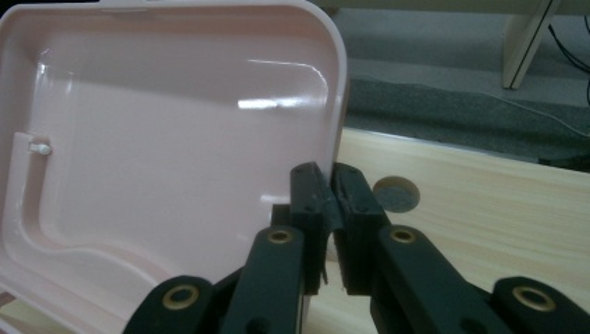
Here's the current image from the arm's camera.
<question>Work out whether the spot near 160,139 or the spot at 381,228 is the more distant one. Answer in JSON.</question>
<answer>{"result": "spot near 160,139"}</answer>
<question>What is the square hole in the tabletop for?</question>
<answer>The hole in the tabletop is round, not square, and the photo doesn't show what it is for.</answer>
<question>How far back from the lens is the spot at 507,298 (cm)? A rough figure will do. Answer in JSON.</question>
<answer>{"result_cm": 5}</answer>
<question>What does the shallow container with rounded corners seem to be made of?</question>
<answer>Smooth, shiny plastic</answer>
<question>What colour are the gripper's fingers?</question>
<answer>The gripper's fingers are black.</answer>
